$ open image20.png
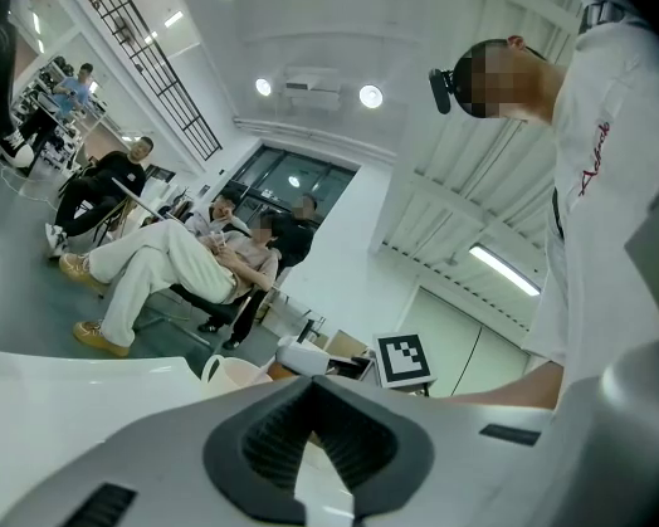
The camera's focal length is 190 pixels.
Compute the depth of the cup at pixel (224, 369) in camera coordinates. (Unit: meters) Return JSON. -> {"result_m": 0.20}
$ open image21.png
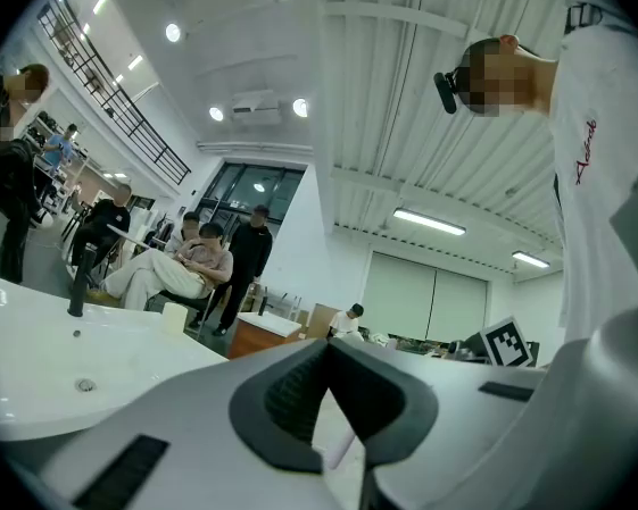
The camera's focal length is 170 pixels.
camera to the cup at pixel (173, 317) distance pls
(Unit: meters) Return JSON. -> {"result_m": 0.46}
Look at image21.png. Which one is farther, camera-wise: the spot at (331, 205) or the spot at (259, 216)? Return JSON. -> {"result": "spot at (331, 205)"}
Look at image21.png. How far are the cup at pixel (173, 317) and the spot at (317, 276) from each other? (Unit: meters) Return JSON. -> {"result_m": 3.33}
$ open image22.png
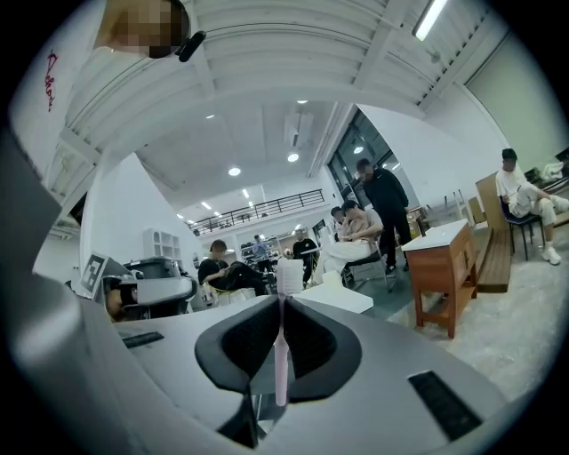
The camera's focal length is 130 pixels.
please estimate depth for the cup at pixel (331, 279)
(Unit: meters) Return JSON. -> {"result_m": 0.62}
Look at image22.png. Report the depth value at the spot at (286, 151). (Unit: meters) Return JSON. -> {"result_m": 5.85}
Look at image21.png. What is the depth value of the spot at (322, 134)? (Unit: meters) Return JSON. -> {"result_m": 1.57}
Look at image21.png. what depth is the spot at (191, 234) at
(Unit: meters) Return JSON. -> {"result_m": 1.64}
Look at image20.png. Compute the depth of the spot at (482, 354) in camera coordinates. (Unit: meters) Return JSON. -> {"result_m": 3.12}
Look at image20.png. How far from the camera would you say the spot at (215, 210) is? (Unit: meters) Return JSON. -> {"result_m": 1.41}
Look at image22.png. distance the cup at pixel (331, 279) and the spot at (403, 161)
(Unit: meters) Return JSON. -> {"result_m": 3.66}
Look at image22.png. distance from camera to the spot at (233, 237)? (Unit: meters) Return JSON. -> {"result_m": 6.02}
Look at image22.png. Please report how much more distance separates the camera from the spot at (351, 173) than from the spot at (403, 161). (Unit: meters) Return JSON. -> {"result_m": 2.53}
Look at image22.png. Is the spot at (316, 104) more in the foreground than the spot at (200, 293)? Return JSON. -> {"result": false}
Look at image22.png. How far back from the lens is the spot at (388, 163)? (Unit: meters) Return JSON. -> {"result_m": 3.18}
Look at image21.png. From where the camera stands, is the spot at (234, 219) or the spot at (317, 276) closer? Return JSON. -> {"result": "spot at (317, 276)"}
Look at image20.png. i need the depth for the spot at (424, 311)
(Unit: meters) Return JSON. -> {"result_m": 3.43}
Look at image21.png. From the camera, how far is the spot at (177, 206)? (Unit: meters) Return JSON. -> {"result_m": 4.61}
